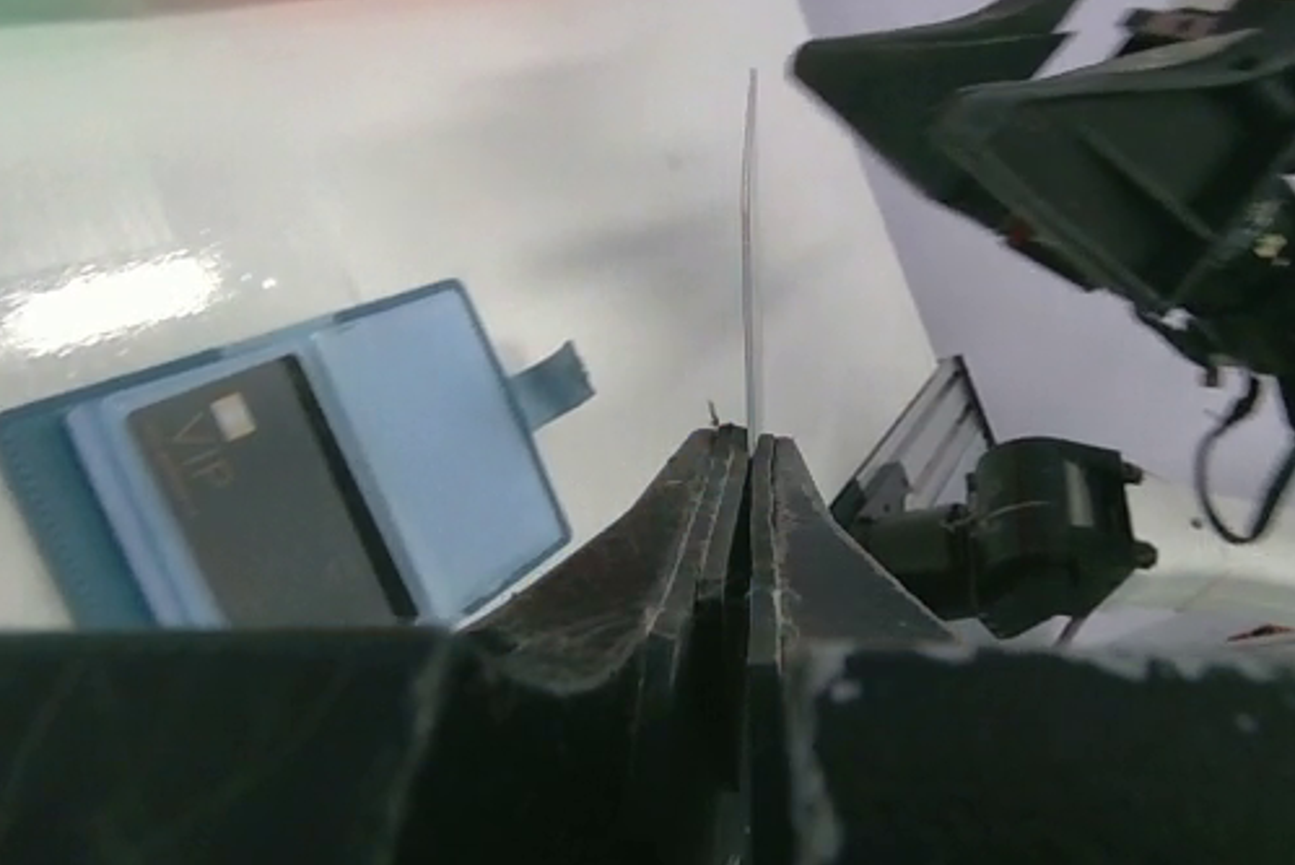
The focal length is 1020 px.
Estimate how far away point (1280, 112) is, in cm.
26.3
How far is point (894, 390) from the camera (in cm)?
70.1
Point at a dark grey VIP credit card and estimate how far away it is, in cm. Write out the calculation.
Pixel: (284, 539)
Endpoints: (193, 552), (350, 478)
Size in pixels = √((350 - 193)² + (552 - 478)²) = 174 px
True size ≈ 4.8 cm
Distance = focal length · true size / size in pixels = 1020 · 4.8 / 174 = 28.1 cm
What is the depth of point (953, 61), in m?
0.340
